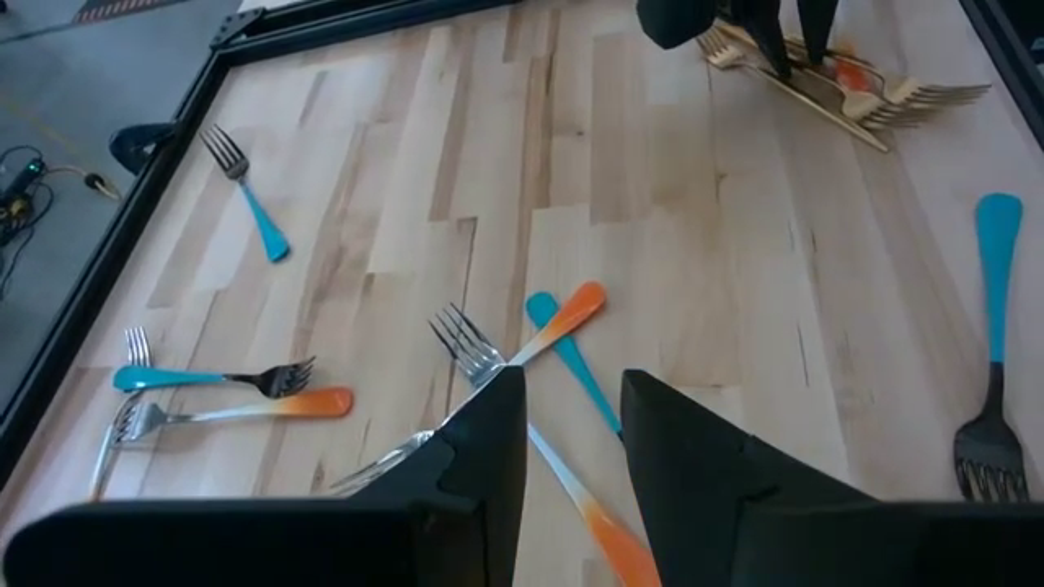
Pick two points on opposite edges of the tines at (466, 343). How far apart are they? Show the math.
Actual size ≈ 2.6 cm
Edge pixels: (450, 356), (482, 332)
Size in pixels = √((482 - 450)² + (356 - 332)²) = 40 px
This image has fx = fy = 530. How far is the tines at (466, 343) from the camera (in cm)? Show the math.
Distance = focal length · actual size / size in pixels = 530 · 2.6 / 40 = 34.5 cm
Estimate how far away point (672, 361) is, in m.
0.31
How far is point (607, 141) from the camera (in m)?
0.42
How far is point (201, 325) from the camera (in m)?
0.43
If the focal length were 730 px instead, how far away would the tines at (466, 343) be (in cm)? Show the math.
Distance = focal length · actual size / size in pixels = 730 · 2.6 / 40 = 47.5 cm
